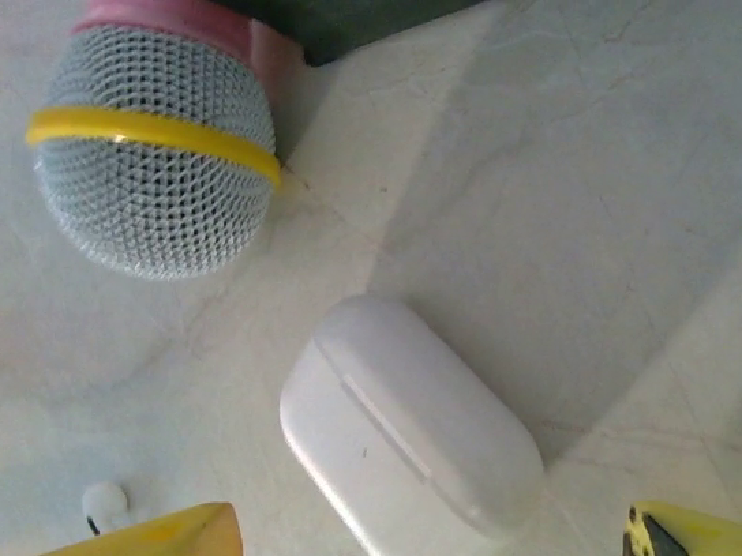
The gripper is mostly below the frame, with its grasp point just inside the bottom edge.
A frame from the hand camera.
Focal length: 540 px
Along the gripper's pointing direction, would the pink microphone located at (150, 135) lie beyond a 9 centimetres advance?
No.
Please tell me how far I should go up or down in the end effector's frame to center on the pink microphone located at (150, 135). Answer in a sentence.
For the arm to point straight at the pink microphone located at (150, 135), its up/down shift in the end effector's frame is 6.1 centimetres up.
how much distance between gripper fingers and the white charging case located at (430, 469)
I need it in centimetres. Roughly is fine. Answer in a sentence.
From the fingertips, the distance to the white charging case located at (430, 469) comes to 1 centimetre.
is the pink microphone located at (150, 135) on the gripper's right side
No.
